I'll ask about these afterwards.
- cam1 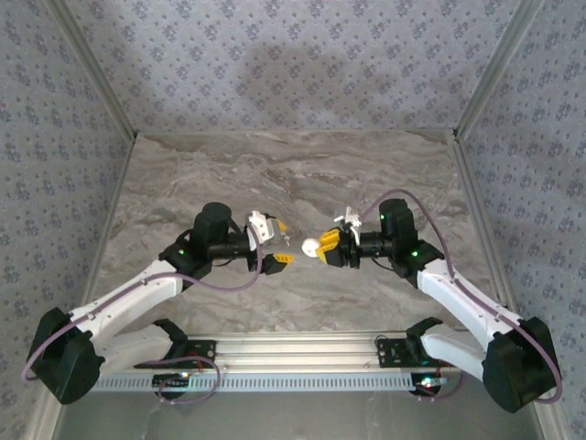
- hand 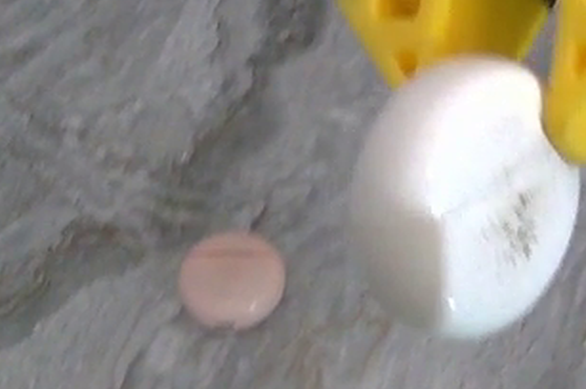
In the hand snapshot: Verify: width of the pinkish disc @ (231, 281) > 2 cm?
Yep.
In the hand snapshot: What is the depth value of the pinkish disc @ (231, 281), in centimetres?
About 33.8 cm.
